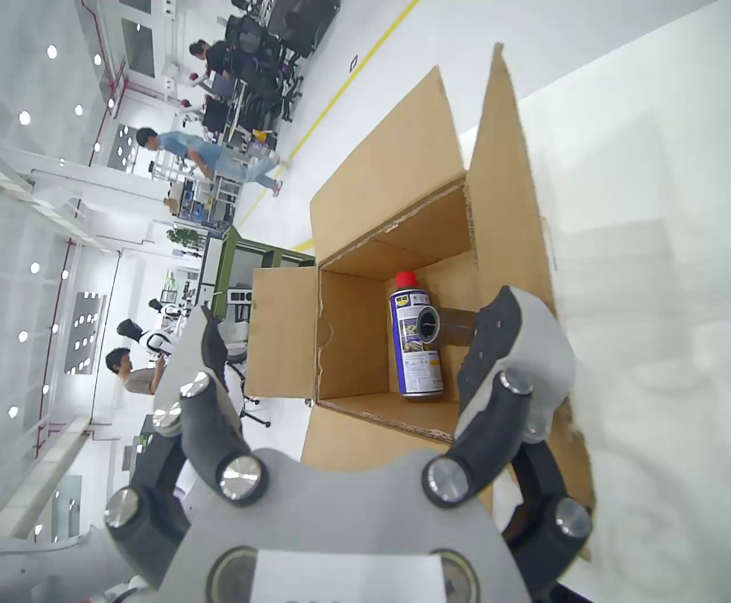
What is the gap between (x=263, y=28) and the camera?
312.1 centimetres

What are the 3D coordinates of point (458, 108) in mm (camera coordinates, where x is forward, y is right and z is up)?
(1380, 539, 959)

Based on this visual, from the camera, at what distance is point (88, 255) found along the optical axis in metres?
5.594

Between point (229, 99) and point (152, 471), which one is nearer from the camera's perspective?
point (152, 471)

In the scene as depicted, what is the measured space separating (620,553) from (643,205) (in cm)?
34.2

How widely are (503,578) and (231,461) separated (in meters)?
0.059

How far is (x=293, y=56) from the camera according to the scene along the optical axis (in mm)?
3458

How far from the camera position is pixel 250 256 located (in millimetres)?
1921

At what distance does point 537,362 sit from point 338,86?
3.394 meters

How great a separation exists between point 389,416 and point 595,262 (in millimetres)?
289

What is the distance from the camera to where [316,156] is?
2877 mm

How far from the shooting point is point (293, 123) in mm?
3664

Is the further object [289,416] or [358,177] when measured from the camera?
[289,416]

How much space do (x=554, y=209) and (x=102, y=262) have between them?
310.69 inches

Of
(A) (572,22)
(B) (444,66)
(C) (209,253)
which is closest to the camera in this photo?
(A) (572,22)

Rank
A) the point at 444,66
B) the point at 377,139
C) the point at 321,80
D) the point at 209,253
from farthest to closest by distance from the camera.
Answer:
the point at 321,80
the point at 209,253
the point at 444,66
the point at 377,139

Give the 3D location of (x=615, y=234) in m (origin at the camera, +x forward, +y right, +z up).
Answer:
(0.264, 0.270, 0.058)

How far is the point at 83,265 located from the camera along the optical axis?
5.516m

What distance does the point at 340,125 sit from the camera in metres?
2.536

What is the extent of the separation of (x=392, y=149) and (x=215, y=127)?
14.917 feet

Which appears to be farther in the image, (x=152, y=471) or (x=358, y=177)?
(x=358, y=177)

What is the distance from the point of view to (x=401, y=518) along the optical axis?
5.3 cm

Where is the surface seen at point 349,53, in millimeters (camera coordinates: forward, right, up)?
(2663, -62, 2420)
